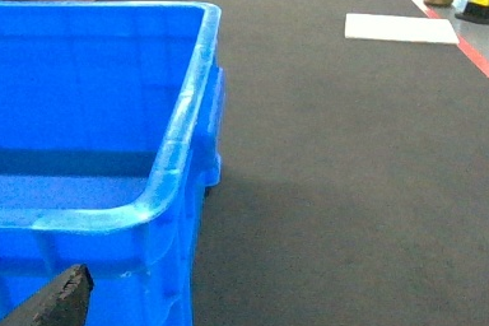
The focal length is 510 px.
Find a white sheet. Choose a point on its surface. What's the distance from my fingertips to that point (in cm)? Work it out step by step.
Where the fingertips would meet: pixel (287, 281), depth ≈ 10.1 cm
White sheet: pixel (401, 27), depth ≈ 102.3 cm
Ahead = object depth − fingertip depth = 102.3 − 10.1 = 92.2 cm
Right of the fingertips ≈ 31.1 cm
Down from the fingertips ≈ -30.4 cm
Straight-line distance = √(ahead² + right² + down²) = √(92.2² + 31.1² + (-30.4)²) = 101.9 cm
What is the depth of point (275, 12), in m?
1.117
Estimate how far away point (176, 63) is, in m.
0.487
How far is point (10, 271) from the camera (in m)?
0.212
